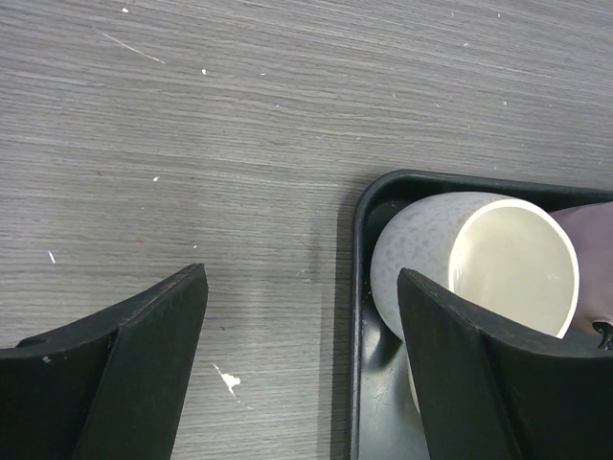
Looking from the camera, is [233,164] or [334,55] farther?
[334,55]

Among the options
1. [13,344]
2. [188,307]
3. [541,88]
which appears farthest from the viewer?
[541,88]

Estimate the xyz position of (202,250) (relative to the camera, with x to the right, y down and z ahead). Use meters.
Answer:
(-0.062, 0.011, 0.222)

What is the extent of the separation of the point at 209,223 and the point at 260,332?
7.2 centimetres

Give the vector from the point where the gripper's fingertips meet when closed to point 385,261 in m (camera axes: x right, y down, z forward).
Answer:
(0.045, -0.001, 0.055)

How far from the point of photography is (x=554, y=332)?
183mm

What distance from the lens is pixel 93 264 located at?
206 millimetres

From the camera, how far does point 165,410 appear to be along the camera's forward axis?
105 mm

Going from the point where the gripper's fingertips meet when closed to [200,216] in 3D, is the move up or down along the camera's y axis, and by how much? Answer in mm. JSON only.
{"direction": "up", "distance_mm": 26}

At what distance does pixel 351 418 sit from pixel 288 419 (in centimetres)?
4.0

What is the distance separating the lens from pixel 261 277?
0.231 m

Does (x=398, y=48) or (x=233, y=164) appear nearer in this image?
(x=233, y=164)

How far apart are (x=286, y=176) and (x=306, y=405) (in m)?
0.144

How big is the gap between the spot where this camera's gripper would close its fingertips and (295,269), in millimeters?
87

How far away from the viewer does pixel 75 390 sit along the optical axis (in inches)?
2.53

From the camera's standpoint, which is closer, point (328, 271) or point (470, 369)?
point (470, 369)

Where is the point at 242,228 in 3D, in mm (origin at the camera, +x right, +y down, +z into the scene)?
(-39, -2, 229)

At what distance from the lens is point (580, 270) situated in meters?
0.214

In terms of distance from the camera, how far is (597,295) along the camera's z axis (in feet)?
0.674

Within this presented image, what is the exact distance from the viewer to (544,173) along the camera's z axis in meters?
0.294

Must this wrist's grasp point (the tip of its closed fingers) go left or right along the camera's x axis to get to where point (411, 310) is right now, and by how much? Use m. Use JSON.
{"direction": "right", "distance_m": 0.038}

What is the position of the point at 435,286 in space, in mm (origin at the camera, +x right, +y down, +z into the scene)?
(41, 17, 119)

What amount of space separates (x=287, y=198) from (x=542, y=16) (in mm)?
265

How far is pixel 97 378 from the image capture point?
7.1cm

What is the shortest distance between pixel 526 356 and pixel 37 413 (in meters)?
0.080

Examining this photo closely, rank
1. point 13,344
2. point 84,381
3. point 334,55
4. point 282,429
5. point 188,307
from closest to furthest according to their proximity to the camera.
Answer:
point 84,381, point 188,307, point 13,344, point 282,429, point 334,55

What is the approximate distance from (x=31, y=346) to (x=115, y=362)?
0.016 meters
